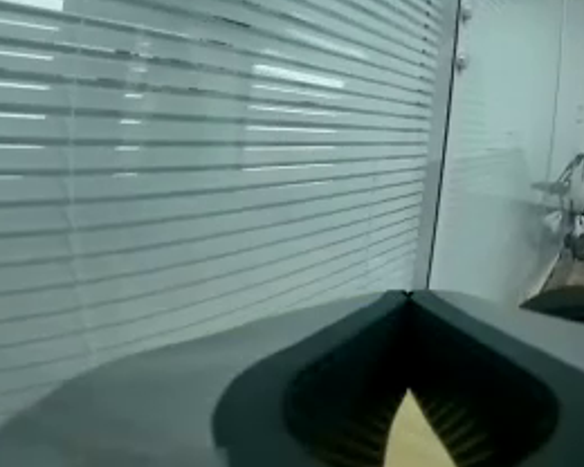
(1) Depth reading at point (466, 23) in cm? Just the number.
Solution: 49
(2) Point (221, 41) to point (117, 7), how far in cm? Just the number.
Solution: 10
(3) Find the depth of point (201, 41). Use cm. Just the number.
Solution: 28
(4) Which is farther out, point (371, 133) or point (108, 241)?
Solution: point (371, 133)
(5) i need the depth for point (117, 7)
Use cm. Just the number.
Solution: 23
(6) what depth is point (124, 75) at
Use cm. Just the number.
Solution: 26
